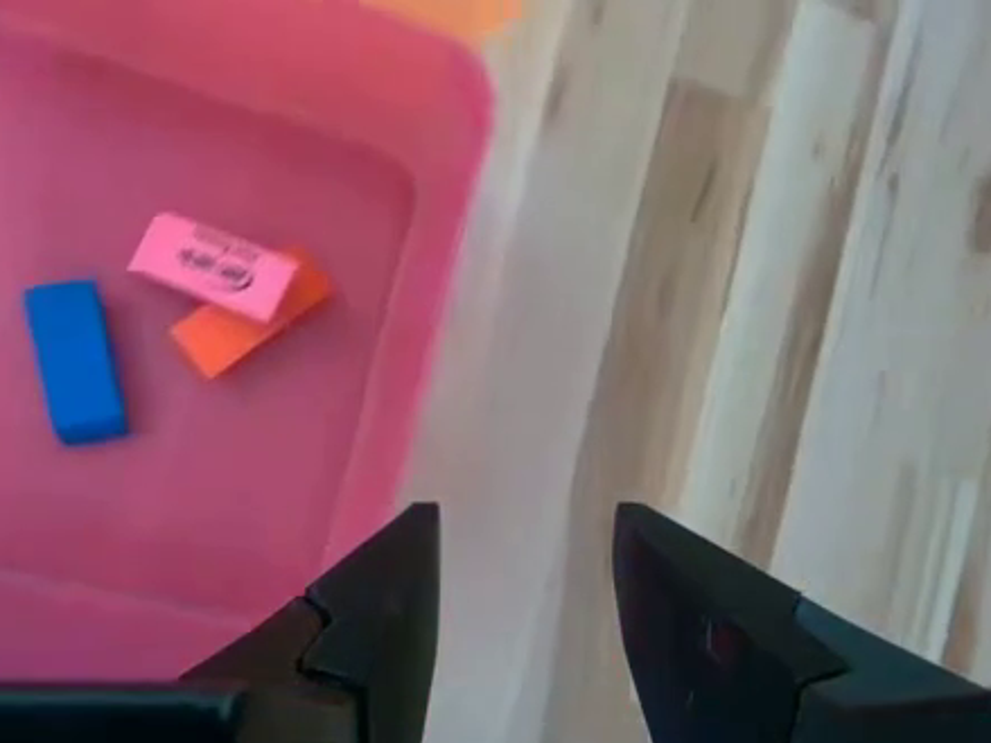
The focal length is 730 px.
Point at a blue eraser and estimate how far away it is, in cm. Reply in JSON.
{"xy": [73, 353], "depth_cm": 22.1}
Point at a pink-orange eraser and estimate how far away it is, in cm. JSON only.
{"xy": [193, 258], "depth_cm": 22.6}
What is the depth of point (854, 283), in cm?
28.9
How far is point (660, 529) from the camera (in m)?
0.096
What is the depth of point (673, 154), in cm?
27.3
